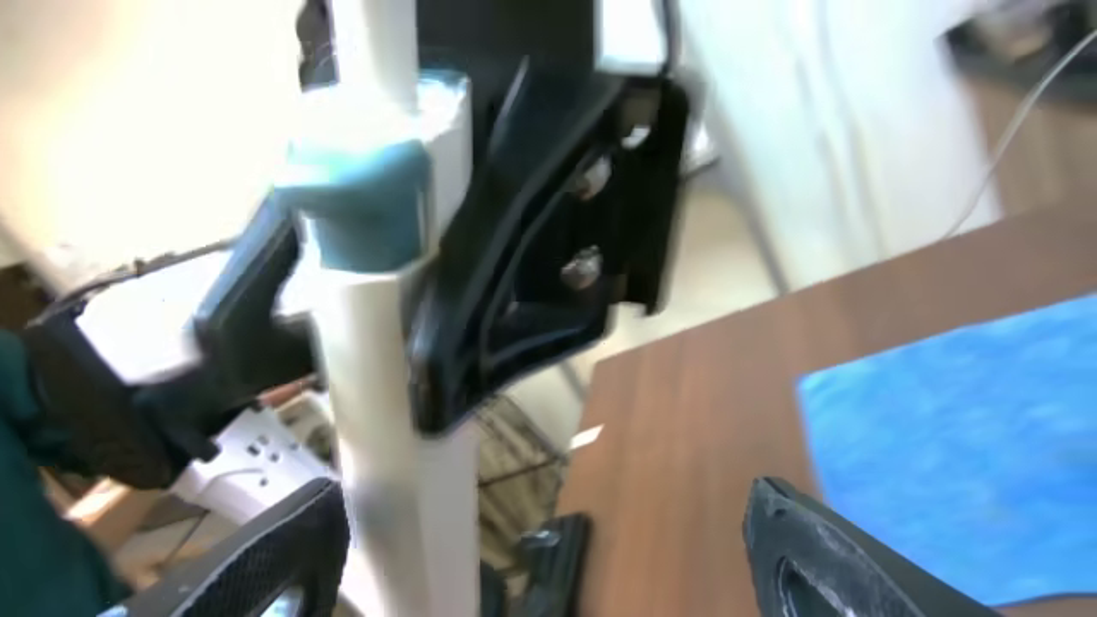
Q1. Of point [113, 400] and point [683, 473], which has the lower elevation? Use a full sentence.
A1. Of point [113, 400] and point [683, 473], point [683, 473] is lower.

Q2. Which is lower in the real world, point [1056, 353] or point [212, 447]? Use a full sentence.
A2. The one that's lower is point [1056, 353].

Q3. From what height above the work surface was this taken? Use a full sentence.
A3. The lens's height over the work surface is 42.9 cm.

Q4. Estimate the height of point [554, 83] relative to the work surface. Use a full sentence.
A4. Point [554, 83] is 42.7 cm above the work surface.

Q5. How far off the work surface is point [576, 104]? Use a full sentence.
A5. Measured up from the work surface, point [576, 104] is at 42.2 cm.

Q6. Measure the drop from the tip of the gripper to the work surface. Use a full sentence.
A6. The fingertips are 37.2 cm off the work surface.

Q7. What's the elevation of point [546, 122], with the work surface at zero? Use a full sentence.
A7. Relative to the work surface, the height of point [546, 122] is 42.2 cm.

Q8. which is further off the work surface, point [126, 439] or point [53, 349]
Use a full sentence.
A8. Of point [126, 439] and point [53, 349], point [53, 349] is higher.

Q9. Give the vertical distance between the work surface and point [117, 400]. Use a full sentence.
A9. Relative to the work surface, the height of point [117, 400] is 40.8 cm.

